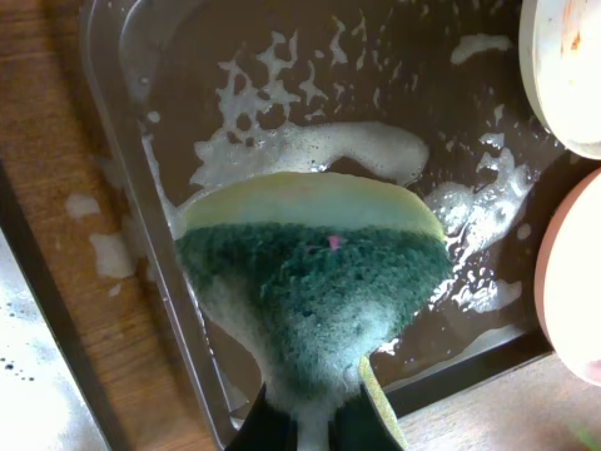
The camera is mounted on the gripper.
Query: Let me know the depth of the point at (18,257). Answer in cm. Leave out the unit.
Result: 19.9
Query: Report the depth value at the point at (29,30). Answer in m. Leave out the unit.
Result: 0.176
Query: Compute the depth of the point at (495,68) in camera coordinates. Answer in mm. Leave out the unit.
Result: 240
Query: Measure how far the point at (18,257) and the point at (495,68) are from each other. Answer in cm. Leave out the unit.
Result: 27.9
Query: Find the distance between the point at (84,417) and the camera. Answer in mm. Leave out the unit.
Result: 228
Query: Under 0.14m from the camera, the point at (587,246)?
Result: no
